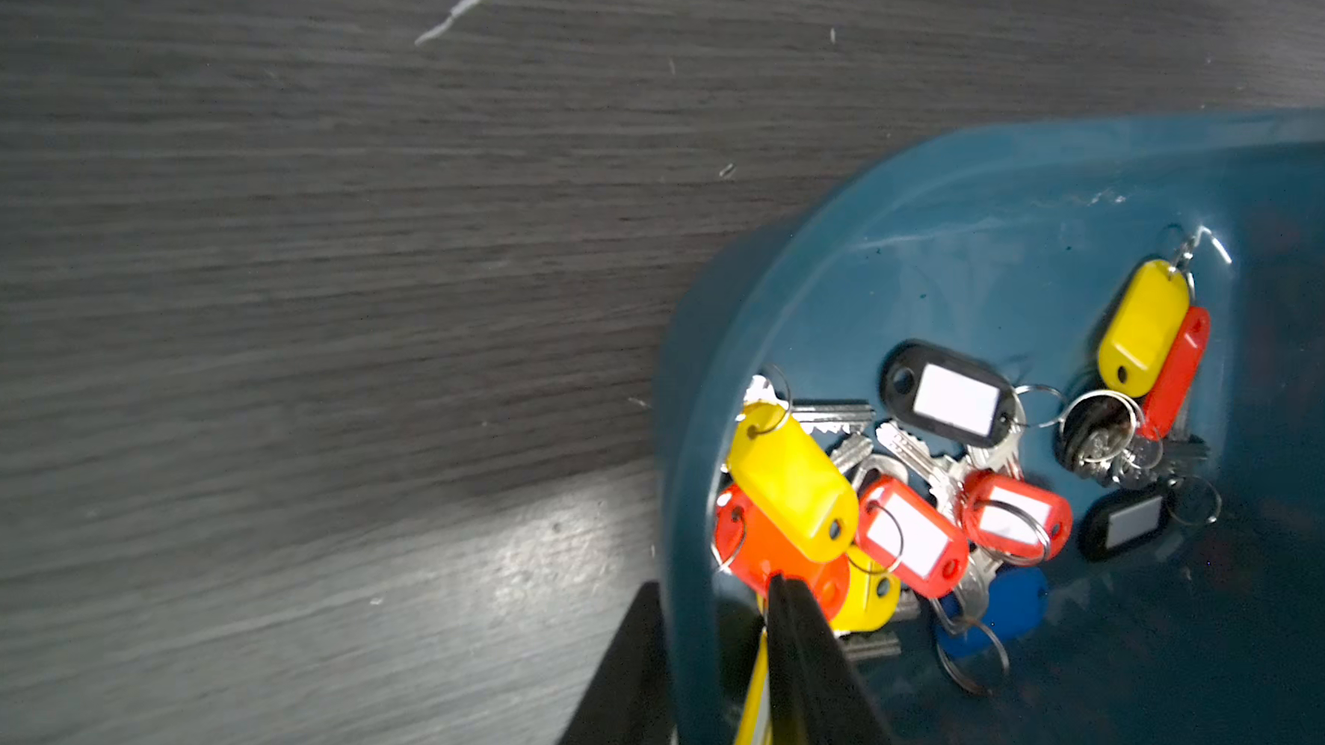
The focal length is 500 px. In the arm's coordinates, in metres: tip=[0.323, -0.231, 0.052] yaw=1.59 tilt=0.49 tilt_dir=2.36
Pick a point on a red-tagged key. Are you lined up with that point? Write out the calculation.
Red-tagged key: at (903, 529)
Spot straight below the gripper: (658, 525)
Gap right in the picture ≈ 0.059 m
Gap up in the picture ≈ -0.001 m
Picture right, in the arm's axes = (cos(yaw), sin(yaw)) = (cos(1.59), sin(1.59)) = (-0.019, 1.000)
Picture up, in the arm's axes = (-sin(yaw), cos(yaw)) = (-1.000, -0.019)
Move = gap right * picture right + gap up * picture up = 0.059 * (-0.019, 1.000) + (-0.001) * (-1.000, -0.019) = (0.000, 0.059) m
New position = tip + move = (0.323, -0.231) + (0.000, 0.059) = (0.323, -0.172) m
Distance to move = sqrt(0.000^2 + 0.059^2) = 0.059 m
Lined up (within 0.02 m)? 0.059 >= 0.02, so no
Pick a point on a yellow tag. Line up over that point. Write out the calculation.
Yellow tag: at (1152, 308)
Spot straight below the gripper: (658, 525)
Gap right in the picture ≈ 0.154 m
Gap up in the picture ≈ 0.049 m
Picture right, in the arm's axes = (cos(yaw), sin(yaw)) = (cos(1.59), sin(1.59)) = (-0.019, 1.000)
Picture up, in the arm's axes = (-sin(yaw), cos(yaw)) = (-1.000, -0.019)
Move = gap right * picture right + gap up * picture up = 0.154 * (-0.019, 1.000) + 0.049 * (-1.000, -0.019) = (-0.052, 0.153) m
New position = tip + move = (0.323, -0.231) + (-0.052, 0.153) = (0.271, -0.078) m
Distance to move = sqrt((-0.052)^2 + 0.153^2) = 0.162 m
Lined up to begin with (within 0.02 m)? 0.162 >= 0.02, so no
